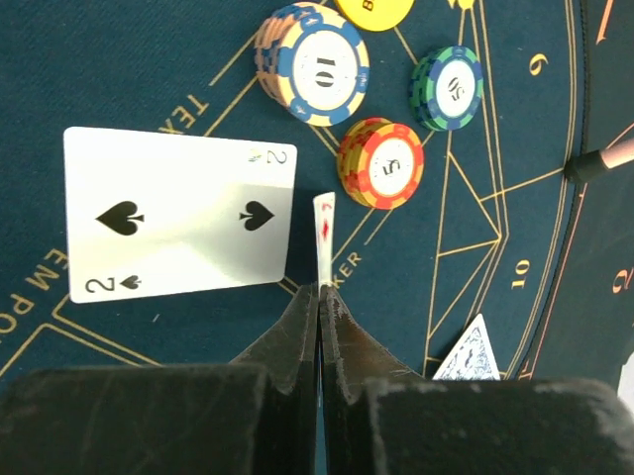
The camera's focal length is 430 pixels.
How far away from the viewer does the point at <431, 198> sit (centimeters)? ~24.2 centimeters
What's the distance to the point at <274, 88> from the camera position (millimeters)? ~162 millimeters
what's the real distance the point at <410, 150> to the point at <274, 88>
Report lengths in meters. ~0.074 meters
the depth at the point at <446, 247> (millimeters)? ~260 millimeters
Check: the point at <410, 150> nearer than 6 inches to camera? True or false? False
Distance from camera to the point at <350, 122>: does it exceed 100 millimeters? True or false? True
